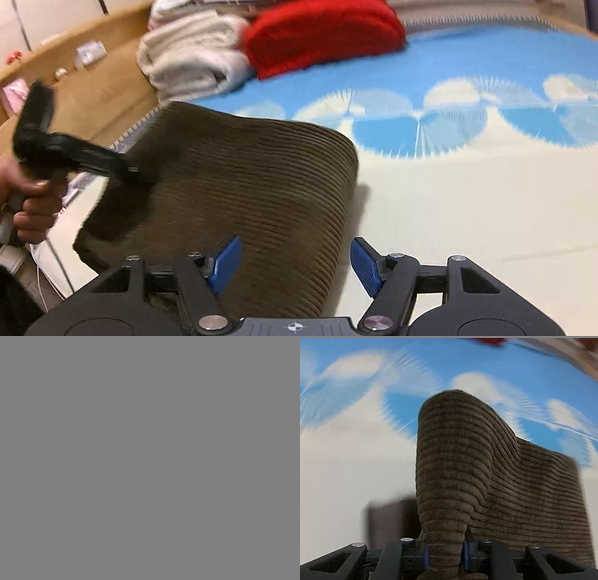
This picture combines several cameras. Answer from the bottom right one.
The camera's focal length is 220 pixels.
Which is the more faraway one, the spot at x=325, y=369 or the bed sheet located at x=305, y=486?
The spot at x=325, y=369.
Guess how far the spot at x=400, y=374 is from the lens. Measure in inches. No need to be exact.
Around 18 inches.
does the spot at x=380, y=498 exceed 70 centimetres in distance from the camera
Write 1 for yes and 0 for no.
0
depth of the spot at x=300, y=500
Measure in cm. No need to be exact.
Around 24 centimetres.
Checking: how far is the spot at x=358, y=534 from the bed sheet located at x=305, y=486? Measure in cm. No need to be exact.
Around 10 centimetres.
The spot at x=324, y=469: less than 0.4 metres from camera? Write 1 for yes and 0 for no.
1
